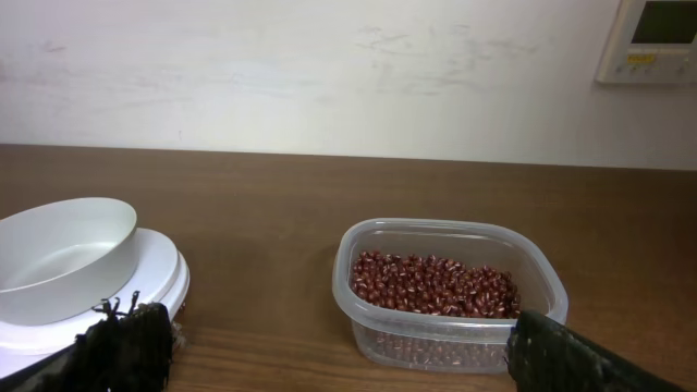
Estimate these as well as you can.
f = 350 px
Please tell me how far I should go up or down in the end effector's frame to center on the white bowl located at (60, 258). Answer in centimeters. 11.2 centimeters down
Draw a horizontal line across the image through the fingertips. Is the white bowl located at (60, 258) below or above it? above
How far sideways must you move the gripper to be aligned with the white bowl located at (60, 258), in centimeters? 25.8 centimeters left
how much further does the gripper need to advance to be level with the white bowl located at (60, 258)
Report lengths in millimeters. 190 millimeters
